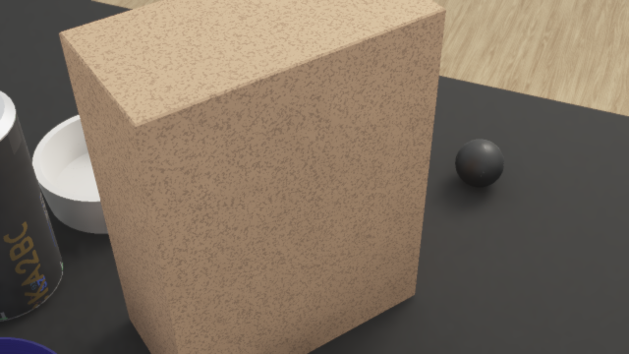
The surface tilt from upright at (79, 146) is 7 degrees.
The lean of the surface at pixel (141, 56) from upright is 90 degrees.
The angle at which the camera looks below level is 42 degrees.
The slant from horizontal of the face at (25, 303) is 90 degrees.
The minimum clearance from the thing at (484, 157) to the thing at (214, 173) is 0.080m.
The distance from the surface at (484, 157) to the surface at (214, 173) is 0.243m.
